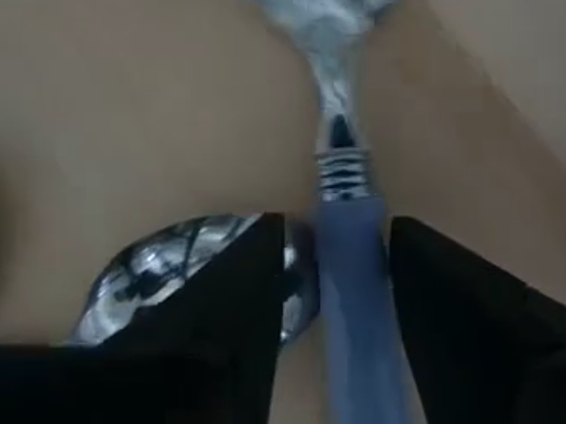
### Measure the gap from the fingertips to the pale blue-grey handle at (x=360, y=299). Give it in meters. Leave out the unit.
0.013

